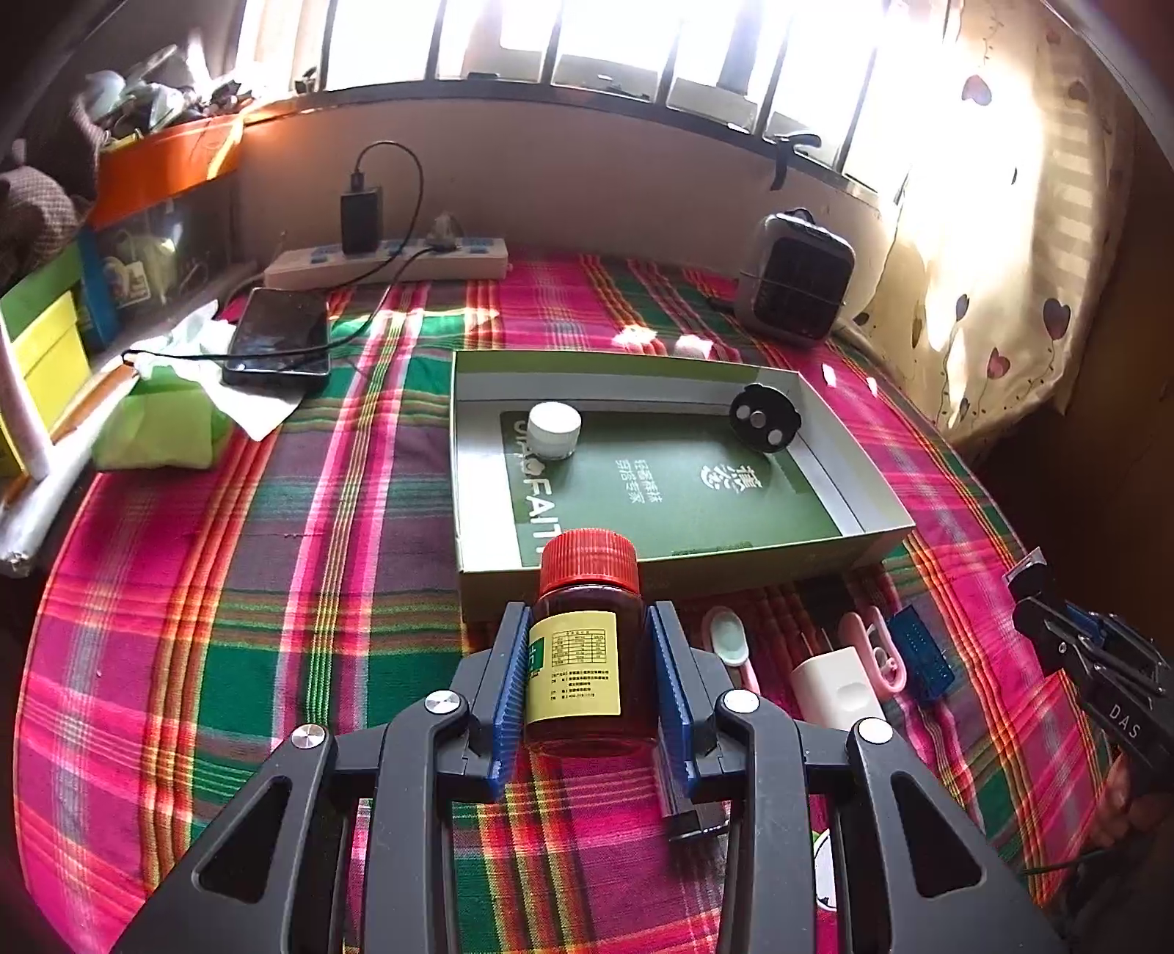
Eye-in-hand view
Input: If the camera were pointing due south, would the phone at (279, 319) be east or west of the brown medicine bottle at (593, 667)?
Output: East
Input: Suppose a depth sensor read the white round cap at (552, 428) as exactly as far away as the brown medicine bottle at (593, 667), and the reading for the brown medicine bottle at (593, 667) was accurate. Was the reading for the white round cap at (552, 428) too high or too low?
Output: Too low
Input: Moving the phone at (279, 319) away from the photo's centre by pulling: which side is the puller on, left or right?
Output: Left
